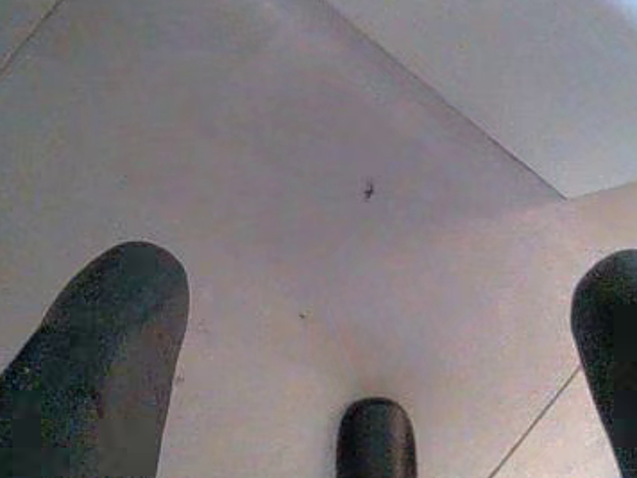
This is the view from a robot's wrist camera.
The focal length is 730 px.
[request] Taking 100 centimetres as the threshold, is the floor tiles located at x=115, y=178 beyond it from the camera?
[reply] no
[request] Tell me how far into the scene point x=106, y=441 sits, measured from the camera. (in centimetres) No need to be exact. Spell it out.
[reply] seven centimetres
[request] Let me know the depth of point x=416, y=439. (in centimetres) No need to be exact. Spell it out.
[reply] sixty-two centimetres
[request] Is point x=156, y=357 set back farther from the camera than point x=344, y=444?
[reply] no
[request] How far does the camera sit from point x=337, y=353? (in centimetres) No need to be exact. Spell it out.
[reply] sixty-three centimetres
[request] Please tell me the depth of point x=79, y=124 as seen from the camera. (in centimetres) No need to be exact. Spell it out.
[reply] sixty-four centimetres
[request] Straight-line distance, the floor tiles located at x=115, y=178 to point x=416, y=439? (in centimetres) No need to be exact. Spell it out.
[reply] thirty-four centimetres
